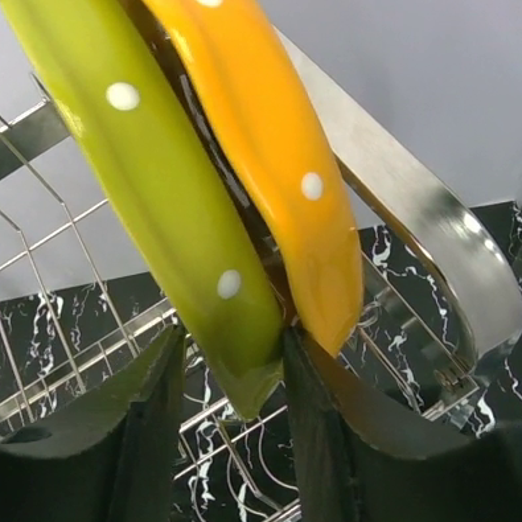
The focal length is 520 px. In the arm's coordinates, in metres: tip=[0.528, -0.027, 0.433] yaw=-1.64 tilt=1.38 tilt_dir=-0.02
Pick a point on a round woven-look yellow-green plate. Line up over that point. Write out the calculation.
Round woven-look yellow-green plate: at (130, 124)
Spot straight below the gripper: (232, 337)
Offset right in the picture ~ -0.003 m
Offset up in the picture ~ 0.021 m
Picture right, in the arm's axes = (cos(yaw), sin(yaw)) = (cos(-1.64), sin(-1.64)) = (-0.069, -0.998)
Picture up, in the arm's axes = (-sin(yaw), cos(yaw)) = (0.998, -0.069)
Move = offset right * picture right + offset up * picture up = -0.003 * (-0.069, -0.998) + 0.021 * (0.998, -0.069) = (0.021, 0.002) m
Goal = tip + move = (0.528, -0.027) + (0.021, 0.002) = (0.549, -0.025) m
Length of the move = sqrt(0.021**2 + 0.002**2) = 0.021 m
Lined up before the move (within 0.02 m)? 0.021 >= 0.02, so no
